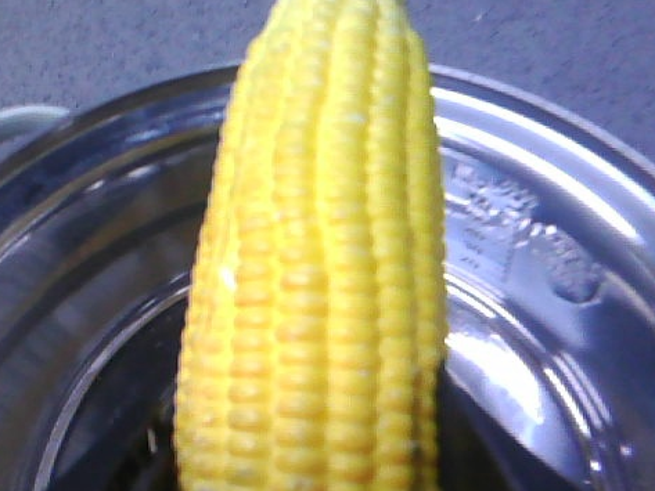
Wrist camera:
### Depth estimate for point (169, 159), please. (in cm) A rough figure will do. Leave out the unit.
21

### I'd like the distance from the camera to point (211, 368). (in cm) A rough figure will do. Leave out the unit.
9

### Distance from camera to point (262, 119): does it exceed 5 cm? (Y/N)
Y

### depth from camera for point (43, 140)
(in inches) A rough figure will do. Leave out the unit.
7

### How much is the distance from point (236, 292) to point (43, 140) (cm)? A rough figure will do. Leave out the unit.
12

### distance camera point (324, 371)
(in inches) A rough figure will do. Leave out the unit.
3

